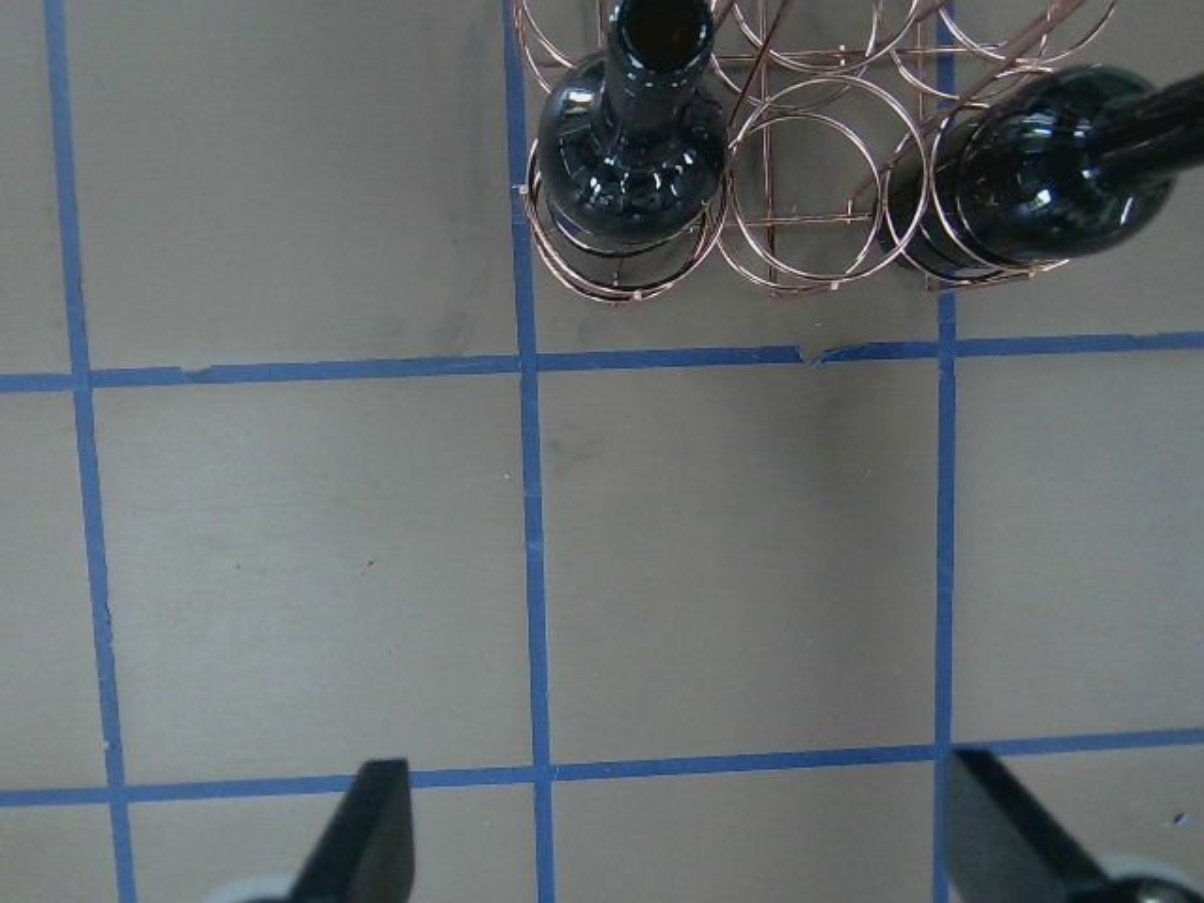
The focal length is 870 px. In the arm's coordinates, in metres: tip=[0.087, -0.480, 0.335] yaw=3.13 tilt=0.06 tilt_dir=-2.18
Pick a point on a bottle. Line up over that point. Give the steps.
Bottle: at (633, 140)
Where the gripper would land: (611, 527)
Error right in the image ≈ 0.004 m
Error up in the image ≈ 0.156 m
Image right, in the arm's axes = (cos(yaw), sin(yaw)) = (cos(3.13), sin(3.13)) = (-1.000, 0.012)
Image up, in the arm's axes = (-sin(yaw), cos(yaw)) = (-0.012, -1.000)
Move = error right * image right + error up * image up = 0.004 * (-1.000, 0.012) + 0.156 * (-0.012, -1.000) = (-0.006, -0.156) m
New position = tip + move = (0.087, -0.480) + (-0.006, -0.156) = (0.081, -0.636) m
Distance to move = sqrt((-0.006)^2 + (-0.156)^2) = 0.156 m
Lined up already (within 0.02 m)? 0.156 >= 0.02, so no
